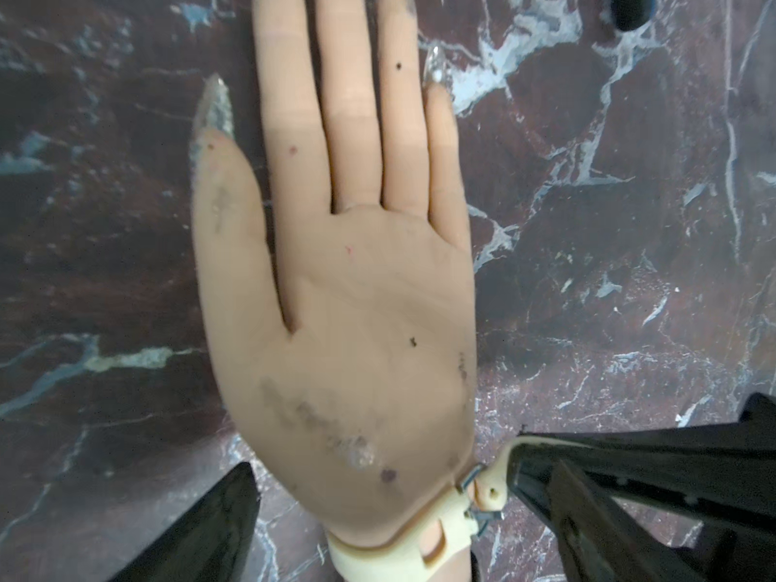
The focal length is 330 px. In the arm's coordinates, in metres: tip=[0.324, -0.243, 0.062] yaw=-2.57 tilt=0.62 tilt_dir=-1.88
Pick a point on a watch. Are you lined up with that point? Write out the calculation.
Watch: pixel (392, 549)
Going straight down, the gripper lands at: (402, 474)
Gap right in the image ≈ -0.005 m
Gap up in the image ≈ -0.018 m
Image right, in the arm's axes = (cos(yaw), sin(yaw)) = (cos(-2.57), sin(-2.57)) = (-0.841, -0.541)
Image up, in the arm's axes = (-sin(yaw), cos(yaw)) = (0.541, -0.841)
Move = gap right × image right + gap up × image up = -0.005 × (-0.841, -0.541) + (-0.018) × (0.541, -0.841) = (-0.006, 0.018) m
Goal = tip + move = (0.324, -0.243) + (-0.006, 0.018) = (0.318, -0.225) m
Length of the move = √((-0.006)² + 0.018²) = 0.019 m
Lined up (within 0.02 m)? 0.019 < 0.02, so yes
